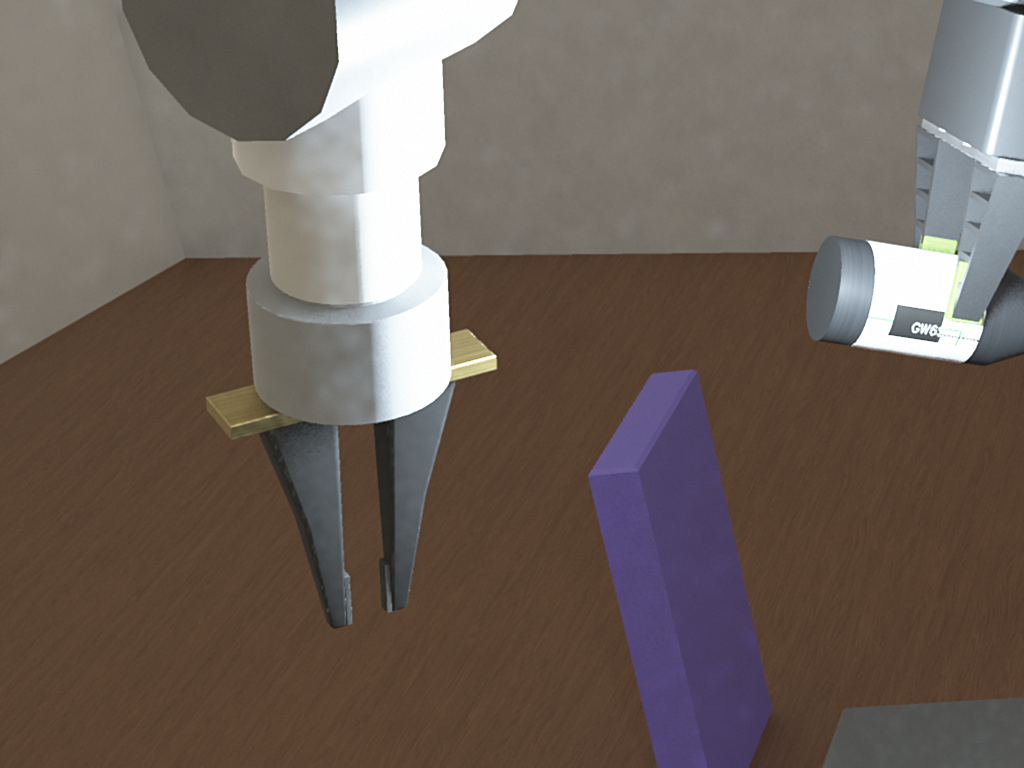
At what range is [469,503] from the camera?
11.827 ft

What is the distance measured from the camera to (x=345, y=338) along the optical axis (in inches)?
36.11

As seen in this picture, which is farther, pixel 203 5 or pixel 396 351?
pixel 396 351

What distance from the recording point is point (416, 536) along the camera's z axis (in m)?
1.004

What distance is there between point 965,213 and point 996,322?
5.1 centimetres

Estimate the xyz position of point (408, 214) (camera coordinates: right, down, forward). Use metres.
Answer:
(-0.035, -0.058, 0.919)

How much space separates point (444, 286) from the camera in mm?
939

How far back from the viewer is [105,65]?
4.897 m

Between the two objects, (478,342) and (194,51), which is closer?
(194,51)

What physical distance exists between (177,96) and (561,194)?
142.89 inches

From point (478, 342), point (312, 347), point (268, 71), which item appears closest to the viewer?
point (268, 71)

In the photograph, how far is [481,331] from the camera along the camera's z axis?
4.267 meters

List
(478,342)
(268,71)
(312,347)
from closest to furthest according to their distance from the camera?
(268,71) < (312,347) < (478,342)

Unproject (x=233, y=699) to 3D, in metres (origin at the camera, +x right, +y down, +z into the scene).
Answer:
(-0.332, 0.376, 3.200)

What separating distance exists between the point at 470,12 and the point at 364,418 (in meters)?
0.148

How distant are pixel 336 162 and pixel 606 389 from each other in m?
3.015

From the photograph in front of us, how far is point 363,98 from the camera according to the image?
0.874 metres

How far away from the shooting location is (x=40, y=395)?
176.61 inches

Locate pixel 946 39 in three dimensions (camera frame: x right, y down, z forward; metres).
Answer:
(0.186, -0.147, 1.148)

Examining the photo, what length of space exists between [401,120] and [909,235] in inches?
130.93

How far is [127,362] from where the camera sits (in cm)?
454.6

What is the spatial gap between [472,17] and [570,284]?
137.73 inches

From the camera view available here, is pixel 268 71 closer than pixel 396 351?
Yes
